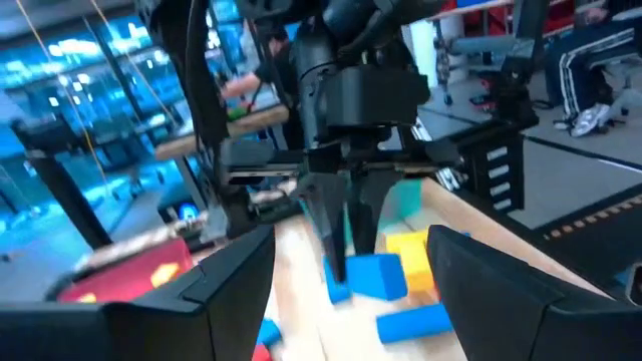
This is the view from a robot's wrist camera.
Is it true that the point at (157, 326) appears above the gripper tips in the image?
No.
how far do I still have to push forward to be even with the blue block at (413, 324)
~15.8 cm.
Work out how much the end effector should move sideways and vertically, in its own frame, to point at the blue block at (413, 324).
7.9 cm right, then 18.6 cm down.
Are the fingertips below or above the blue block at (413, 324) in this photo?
Above.
